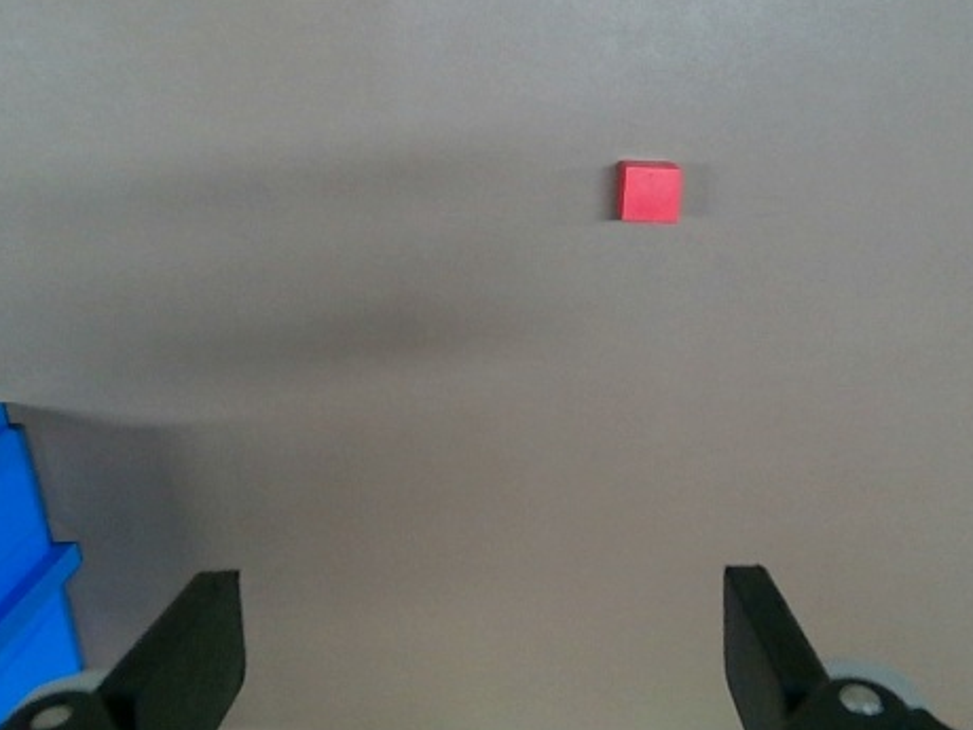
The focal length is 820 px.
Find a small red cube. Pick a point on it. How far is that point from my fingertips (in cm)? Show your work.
Where the fingertips would meet: pixel (484, 580), depth ≈ 16.4 cm
Small red cube: pixel (648, 185), depth ≈ 51.8 cm
Forward = object depth − fingertip depth = 51.8 − 16.4 = 35.4 cm
Right of the fingertips ≈ 8.1 cm
Down from the fingertips ≈ -12.1 cm
Distance = √(forward² + right² + down²) = √(35.4² + 8.1² + (-12.1)²) = 38.3 cm
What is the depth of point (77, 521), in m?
0.608
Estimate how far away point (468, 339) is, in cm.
57.6
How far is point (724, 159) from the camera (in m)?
0.546
